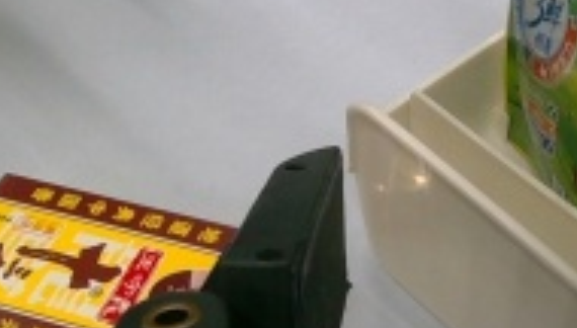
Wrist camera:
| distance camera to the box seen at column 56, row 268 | 23.4 cm |
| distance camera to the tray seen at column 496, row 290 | 16.2 cm |
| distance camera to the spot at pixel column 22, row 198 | 25.7 cm |
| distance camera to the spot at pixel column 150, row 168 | 29.0 cm |
